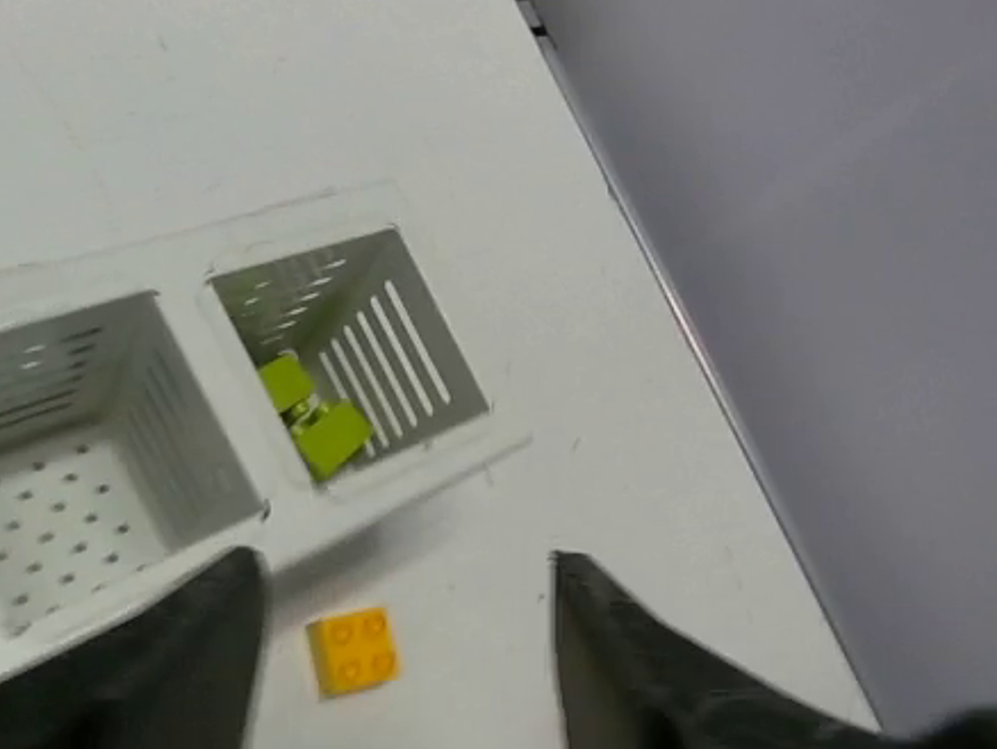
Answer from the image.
Rotate the picture 90 degrees anticlockwise: which edge, top or bottom, is the white slotted container @ (69, 433) now closer to?
A. bottom
B. top
A
If you cut the picture in two and binned the half with the part of the white slotted container @ (69, 433), which half, left or right, did you bin?
A. right
B. left
B
